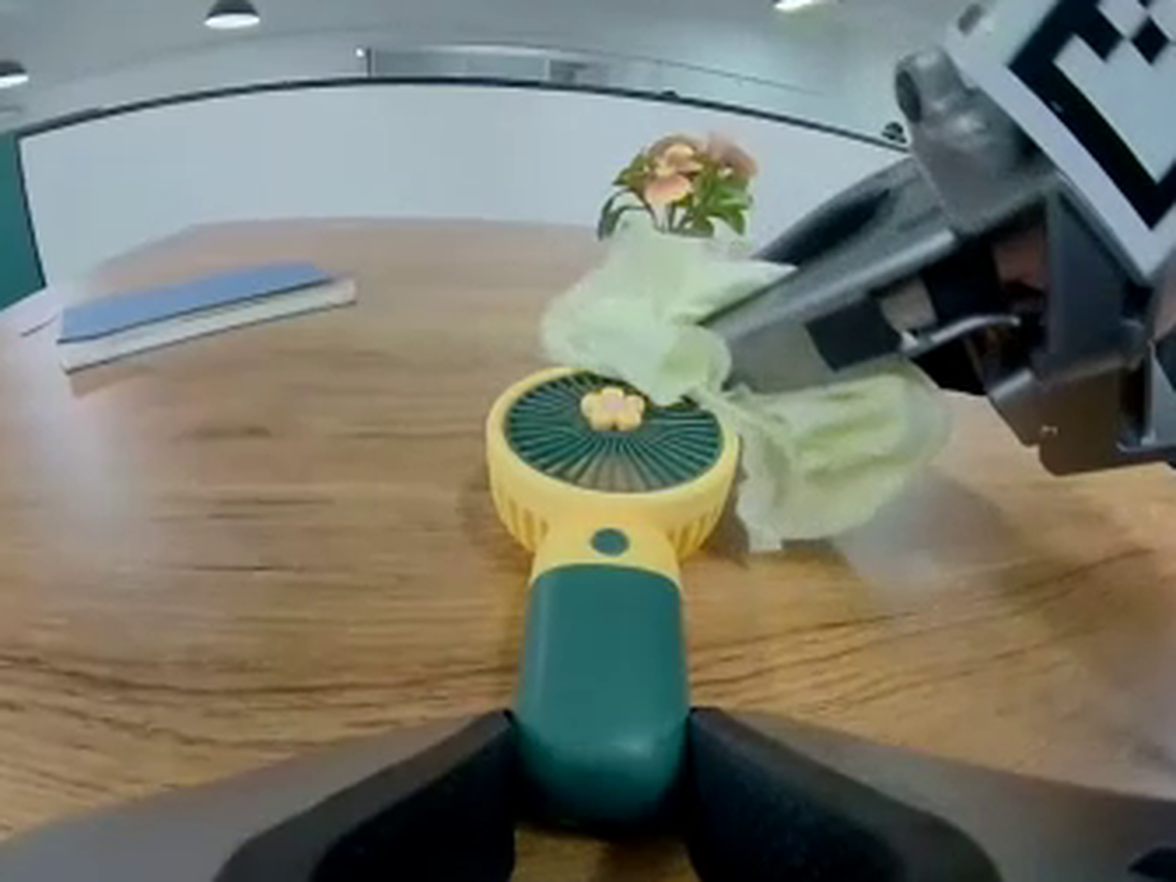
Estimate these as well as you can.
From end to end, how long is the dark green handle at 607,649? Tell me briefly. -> 5.3 cm, roughly.
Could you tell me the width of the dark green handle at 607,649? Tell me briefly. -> 3.3 cm wide.
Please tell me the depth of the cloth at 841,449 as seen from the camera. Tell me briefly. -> 16.7 cm.
